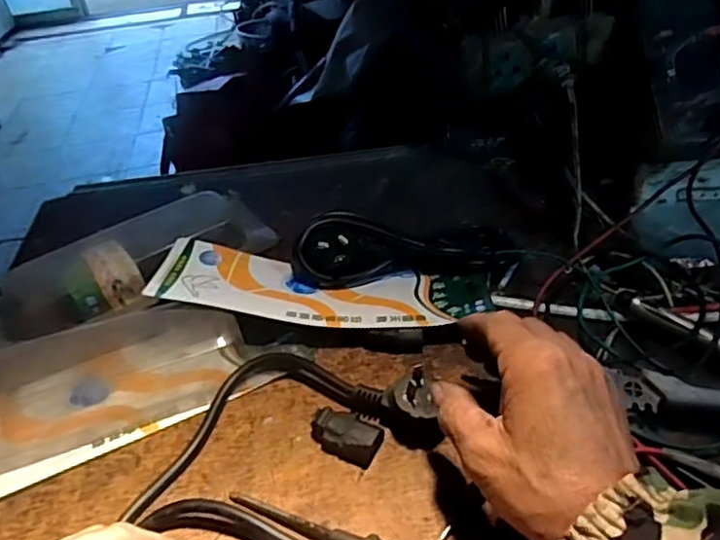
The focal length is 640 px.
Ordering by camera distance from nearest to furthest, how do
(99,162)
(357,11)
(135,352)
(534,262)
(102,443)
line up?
(102,443), (135,352), (534,262), (357,11), (99,162)

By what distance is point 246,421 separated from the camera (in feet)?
1.377

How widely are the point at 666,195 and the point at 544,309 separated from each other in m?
0.192

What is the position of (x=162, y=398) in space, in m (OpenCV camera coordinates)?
(-0.132, 0.086, 0.436)

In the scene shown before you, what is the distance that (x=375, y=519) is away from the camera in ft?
1.185

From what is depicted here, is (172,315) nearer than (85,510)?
No

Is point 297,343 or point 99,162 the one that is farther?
point 99,162

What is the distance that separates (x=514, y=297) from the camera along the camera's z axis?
0.486m

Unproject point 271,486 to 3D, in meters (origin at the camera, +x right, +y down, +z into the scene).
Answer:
(-0.051, 0.128, 0.383)

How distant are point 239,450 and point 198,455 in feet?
0.082

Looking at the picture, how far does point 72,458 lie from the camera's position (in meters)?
0.406

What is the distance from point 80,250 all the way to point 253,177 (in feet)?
0.663

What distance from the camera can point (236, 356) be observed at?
1.526ft

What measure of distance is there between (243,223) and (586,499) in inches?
16.02

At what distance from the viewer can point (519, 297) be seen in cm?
48.7

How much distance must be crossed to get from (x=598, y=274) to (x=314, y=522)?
0.938 ft

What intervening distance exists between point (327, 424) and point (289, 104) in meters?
1.630

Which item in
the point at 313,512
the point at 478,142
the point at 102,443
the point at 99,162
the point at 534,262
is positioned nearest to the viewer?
the point at 313,512

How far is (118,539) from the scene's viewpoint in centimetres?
29.7

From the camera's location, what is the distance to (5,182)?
7.928ft

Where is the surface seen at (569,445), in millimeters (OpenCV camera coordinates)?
(94, 78, 281)

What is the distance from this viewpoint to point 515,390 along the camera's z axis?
0.985 feet

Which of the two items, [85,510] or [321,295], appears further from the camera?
[321,295]
